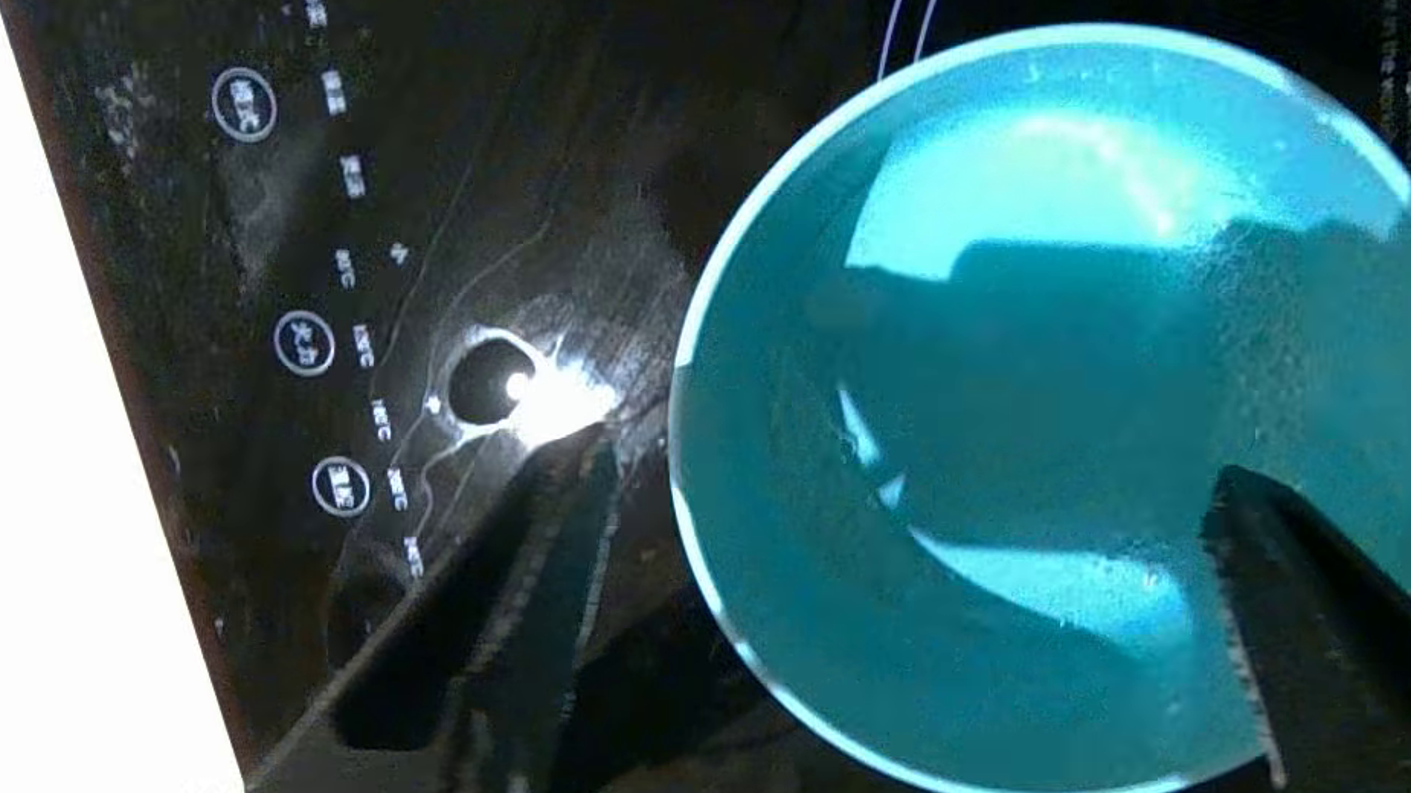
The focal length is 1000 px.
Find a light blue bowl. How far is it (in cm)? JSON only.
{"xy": [1083, 284], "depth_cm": 17.7}
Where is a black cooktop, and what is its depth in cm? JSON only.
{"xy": [412, 159], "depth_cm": 18.5}
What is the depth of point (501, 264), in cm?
19.0
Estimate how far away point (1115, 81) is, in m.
0.15
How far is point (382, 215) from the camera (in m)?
0.19
